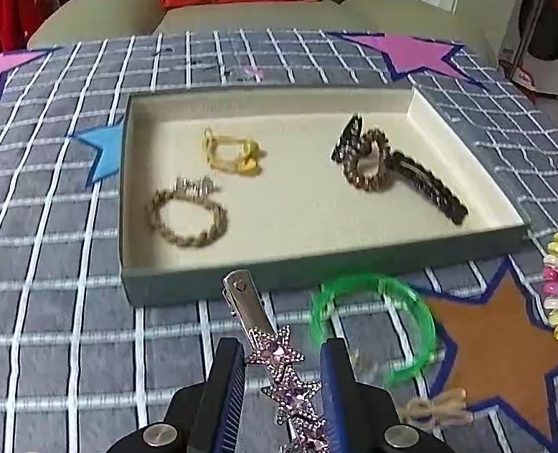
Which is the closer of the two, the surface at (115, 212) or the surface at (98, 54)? The surface at (115, 212).
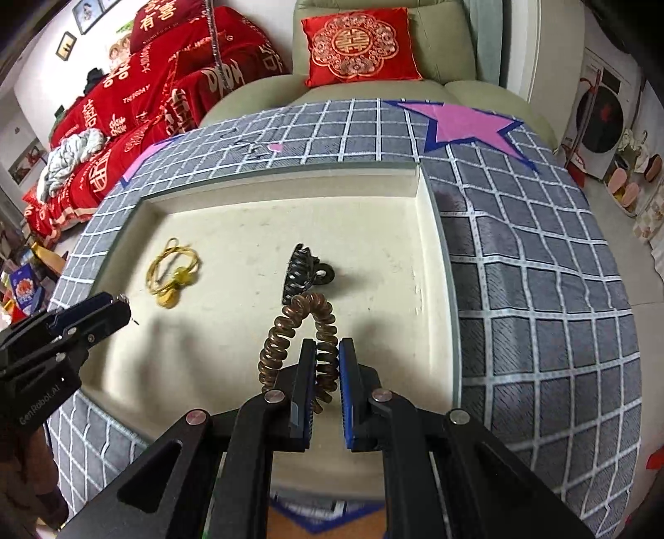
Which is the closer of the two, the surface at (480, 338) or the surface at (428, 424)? The surface at (428, 424).
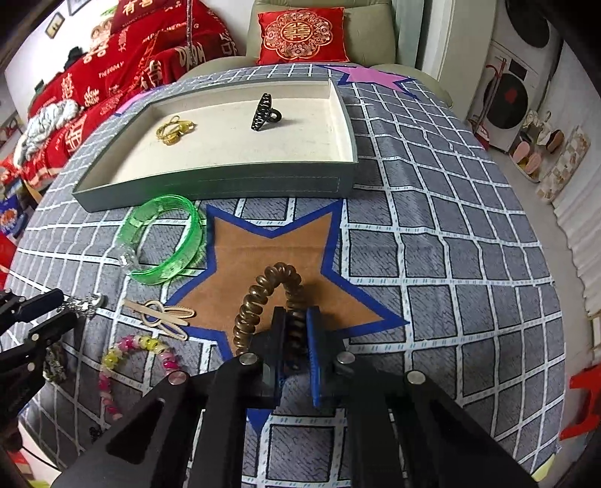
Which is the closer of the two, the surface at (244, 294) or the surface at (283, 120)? The surface at (244, 294).
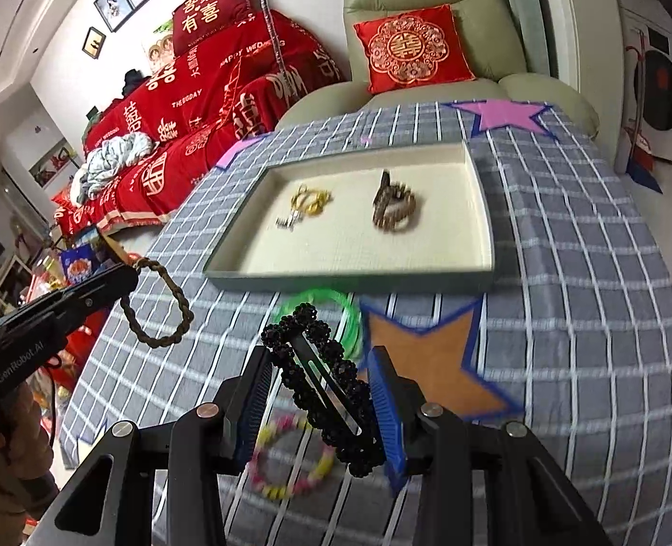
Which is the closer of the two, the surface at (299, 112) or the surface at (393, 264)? The surface at (393, 264).
